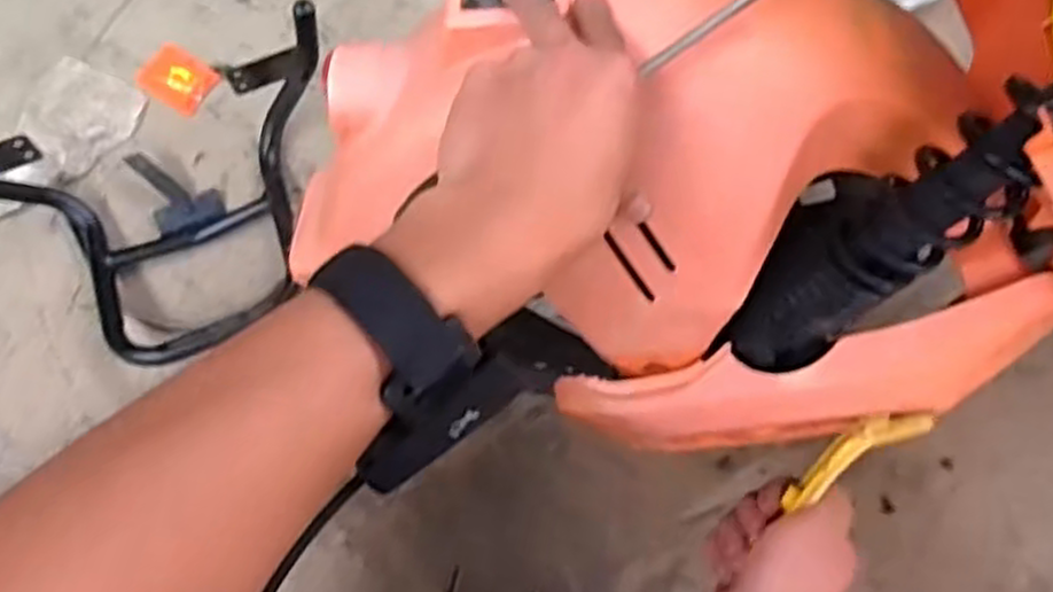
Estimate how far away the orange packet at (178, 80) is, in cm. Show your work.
Endpoints: (148, 58), (206, 99)
Actual span ~ 7.0 cm
Span in the image = sqrt((206 - 148)**2 + (99 - 58)**2) = 71 px
Focal length ~ 840 px
Distance from the camera = focal length * actual span / span in the image = 840 * 7.0 / 71 = 82.8 cm
